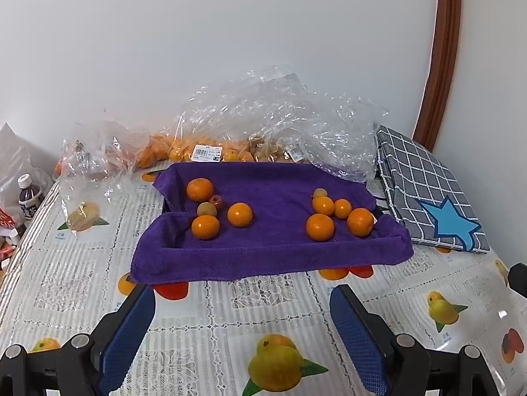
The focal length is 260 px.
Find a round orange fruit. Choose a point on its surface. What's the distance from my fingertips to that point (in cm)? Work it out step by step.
Where the fingertips would meet: pixel (242, 285), depth ~ 13.1 cm
Round orange fruit: pixel (321, 228), depth ~ 34.3 cm
Ahead = object depth - fingertip depth = 34.3 - 13.1 = 21.2 cm
Right of the fingertips ~ 10.6 cm
Down from the fingertips ~ -2.0 cm
Distance = sqrt(ahead**2 + right**2 + down**2) = sqrt(21.2**2 + 10.6**2 + (-2.0)**2) = 23.8 cm
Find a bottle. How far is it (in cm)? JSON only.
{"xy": [31, 196], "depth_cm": 39.1}
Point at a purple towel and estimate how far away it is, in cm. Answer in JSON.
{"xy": [210, 259], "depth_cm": 28.8}
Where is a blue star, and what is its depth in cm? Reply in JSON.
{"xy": [450, 224], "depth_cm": 38.2}
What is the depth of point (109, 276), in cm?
28.3
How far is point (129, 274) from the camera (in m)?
0.288
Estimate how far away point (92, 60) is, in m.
0.423
